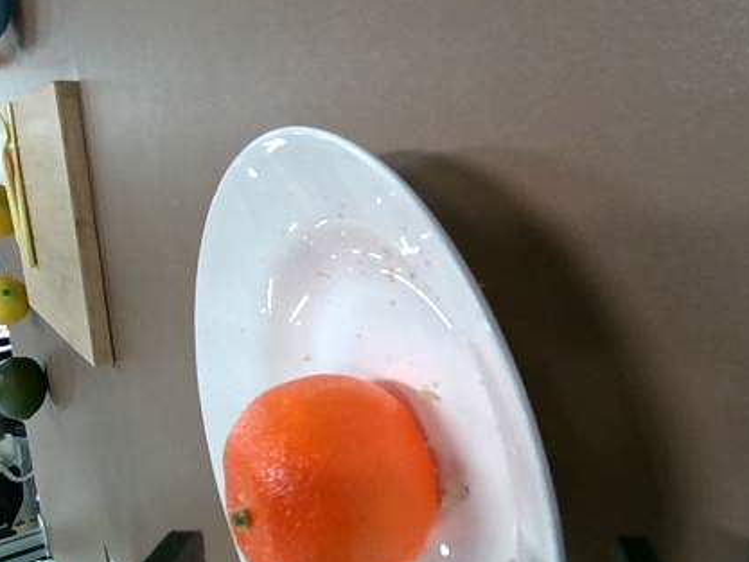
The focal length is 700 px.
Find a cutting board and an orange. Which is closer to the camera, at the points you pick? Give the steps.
Cutting board: at (67, 279), depth: about 63.3 cm
Orange: at (331, 474), depth: about 20.0 cm
Comparison: 20.0 < 63.3
Closer to the camera: orange
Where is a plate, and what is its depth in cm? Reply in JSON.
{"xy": [331, 273], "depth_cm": 25.7}
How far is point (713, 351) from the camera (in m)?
0.155
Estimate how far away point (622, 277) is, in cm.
17.1
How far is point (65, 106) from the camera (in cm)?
55.6
